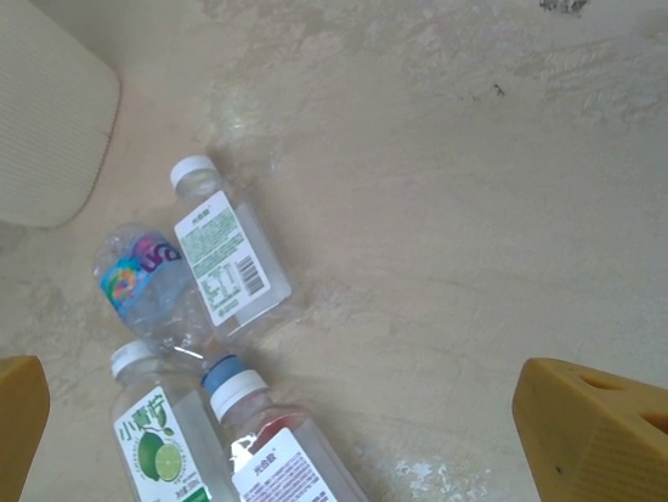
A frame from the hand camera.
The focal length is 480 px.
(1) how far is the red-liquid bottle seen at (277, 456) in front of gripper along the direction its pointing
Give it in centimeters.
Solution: 12.4
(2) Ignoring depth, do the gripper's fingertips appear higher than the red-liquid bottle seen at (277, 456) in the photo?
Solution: Yep
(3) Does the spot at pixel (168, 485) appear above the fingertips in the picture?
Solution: Nope
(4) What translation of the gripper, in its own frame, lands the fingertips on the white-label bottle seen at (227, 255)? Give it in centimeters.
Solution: 4.0 to the left, 12.0 down, 23.3 forward
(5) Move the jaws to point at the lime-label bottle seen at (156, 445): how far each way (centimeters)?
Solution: 8.8 to the left, 23.0 down
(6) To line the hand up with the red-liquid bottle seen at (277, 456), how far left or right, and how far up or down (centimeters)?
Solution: 0.2 to the left, 19.7 down
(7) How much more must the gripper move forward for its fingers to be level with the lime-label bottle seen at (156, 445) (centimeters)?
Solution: 15.6
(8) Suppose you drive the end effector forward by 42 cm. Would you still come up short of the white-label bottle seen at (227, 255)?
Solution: Nope
